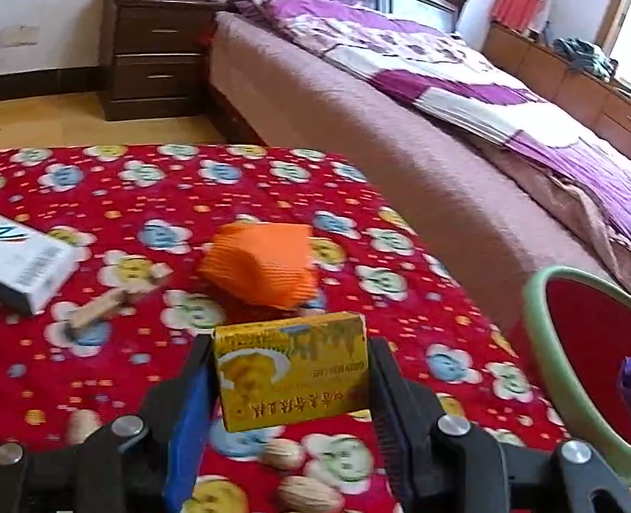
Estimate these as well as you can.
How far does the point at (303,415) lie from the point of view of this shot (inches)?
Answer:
4.1
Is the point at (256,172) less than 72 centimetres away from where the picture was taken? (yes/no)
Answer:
Yes.
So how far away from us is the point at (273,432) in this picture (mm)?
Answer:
206
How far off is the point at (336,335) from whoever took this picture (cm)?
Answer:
10.8
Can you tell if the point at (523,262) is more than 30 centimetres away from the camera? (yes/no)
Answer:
Yes.
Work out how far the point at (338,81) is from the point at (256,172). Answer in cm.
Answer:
83.8
